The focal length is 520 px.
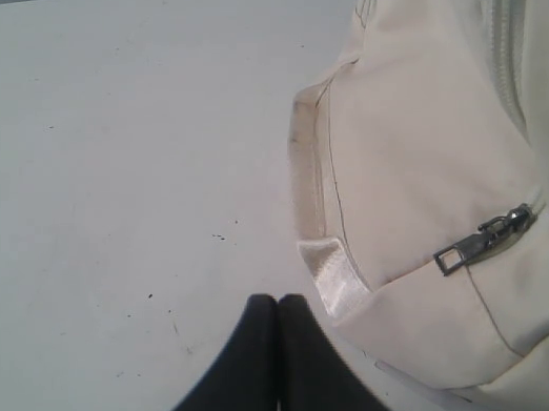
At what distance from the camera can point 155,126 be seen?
40.7 centimetres

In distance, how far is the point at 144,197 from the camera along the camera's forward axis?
13.64 inches

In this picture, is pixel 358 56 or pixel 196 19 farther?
pixel 196 19

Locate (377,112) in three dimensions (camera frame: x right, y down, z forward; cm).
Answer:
(5.7, -5.2, 28.9)

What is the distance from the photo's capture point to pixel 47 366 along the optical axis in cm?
26.1

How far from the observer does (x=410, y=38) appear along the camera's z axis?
27.3 cm

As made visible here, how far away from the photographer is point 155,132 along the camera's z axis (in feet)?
1.316

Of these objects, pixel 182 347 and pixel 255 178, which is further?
pixel 255 178

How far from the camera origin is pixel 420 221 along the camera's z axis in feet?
0.771

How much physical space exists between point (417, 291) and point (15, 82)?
0.430 metres

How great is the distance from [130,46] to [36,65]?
0.303 ft

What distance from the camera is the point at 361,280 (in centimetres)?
23.9

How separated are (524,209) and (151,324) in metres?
0.185

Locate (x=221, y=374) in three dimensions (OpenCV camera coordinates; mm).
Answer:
(-8, 27, 83)

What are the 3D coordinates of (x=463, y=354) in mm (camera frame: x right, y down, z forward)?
(71, 56, 199)

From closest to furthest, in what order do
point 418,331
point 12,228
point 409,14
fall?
1. point 418,331
2. point 409,14
3. point 12,228

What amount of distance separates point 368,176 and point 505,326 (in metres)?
0.110

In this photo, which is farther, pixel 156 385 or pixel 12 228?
pixel 12 228

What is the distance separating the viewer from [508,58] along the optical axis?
15.5 centimetres

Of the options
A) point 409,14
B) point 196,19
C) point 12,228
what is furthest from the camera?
point 196,19

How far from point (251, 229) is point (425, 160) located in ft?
0.374

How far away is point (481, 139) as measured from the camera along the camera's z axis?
221 mm

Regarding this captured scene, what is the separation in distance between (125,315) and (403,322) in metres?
0.146
